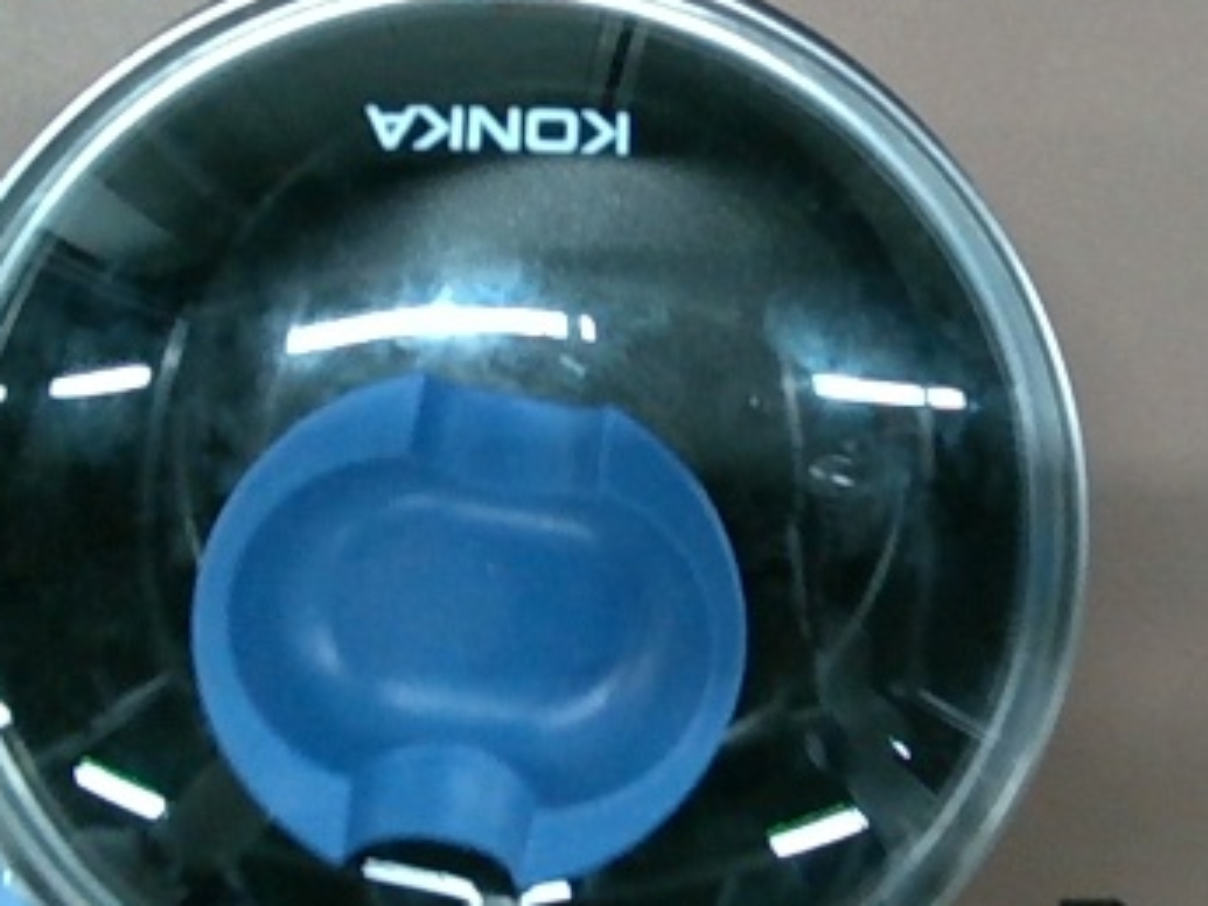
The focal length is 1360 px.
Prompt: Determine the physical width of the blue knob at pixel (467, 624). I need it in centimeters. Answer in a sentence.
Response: The real-world width of the blue knob at pixel (467, 624) is close to 6.3 cm.

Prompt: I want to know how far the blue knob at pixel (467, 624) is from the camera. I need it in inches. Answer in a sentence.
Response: Seen from the camera, the blue knob at pixel (467, 624) lies at a depth of 6.3 in.

